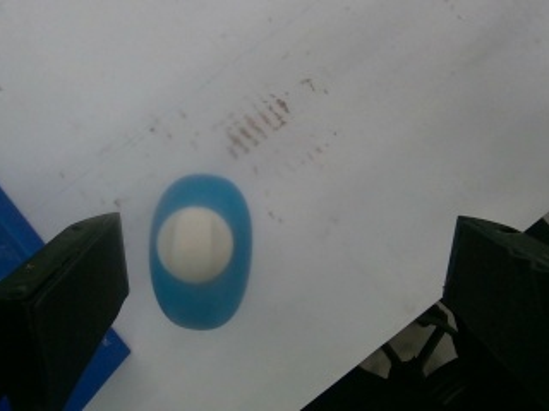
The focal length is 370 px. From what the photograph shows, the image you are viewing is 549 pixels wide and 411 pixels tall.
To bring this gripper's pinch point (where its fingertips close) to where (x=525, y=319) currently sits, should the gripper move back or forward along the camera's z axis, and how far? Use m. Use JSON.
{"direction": "back", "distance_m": 0.040}

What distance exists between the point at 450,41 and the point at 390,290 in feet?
0.822

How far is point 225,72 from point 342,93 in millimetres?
114

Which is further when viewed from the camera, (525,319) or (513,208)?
(513,208)

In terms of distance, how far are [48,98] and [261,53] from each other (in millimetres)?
206

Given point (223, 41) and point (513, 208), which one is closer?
point (223, 41)

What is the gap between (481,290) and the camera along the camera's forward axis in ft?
0.285

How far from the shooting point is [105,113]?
339mm

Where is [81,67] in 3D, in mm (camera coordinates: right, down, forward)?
(-183, -131, 338)

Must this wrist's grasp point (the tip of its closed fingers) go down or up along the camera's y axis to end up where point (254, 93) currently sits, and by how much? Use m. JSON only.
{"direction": "up", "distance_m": 0.115}

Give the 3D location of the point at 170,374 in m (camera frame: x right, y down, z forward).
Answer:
(-0.097, 0.157, 0.338)

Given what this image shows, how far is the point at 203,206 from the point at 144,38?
0.266m

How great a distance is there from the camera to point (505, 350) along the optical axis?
0.261 feet

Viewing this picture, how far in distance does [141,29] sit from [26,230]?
0.702ft

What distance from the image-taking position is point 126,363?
0.334 metres

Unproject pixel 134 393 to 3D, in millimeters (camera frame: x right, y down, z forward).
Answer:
(-130, 174, 334)

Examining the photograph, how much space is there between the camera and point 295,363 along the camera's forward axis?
1.149 ft

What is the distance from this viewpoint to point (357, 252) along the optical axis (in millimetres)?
360

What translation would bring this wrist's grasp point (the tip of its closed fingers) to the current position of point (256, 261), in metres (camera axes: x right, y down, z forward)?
(-0.019, 0.045, 0.235)

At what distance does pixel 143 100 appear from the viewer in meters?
0.343

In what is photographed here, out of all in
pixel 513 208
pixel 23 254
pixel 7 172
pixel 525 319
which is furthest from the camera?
pixel 513 208

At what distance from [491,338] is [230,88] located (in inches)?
12.44

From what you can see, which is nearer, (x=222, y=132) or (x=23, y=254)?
(x=23, y=254)

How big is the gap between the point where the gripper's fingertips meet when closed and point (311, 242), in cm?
24.5

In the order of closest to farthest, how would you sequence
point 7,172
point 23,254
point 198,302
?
point 198,302, point 23,254, point 7,172

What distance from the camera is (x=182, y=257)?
152 mm

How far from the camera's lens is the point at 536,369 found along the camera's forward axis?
7.2cm
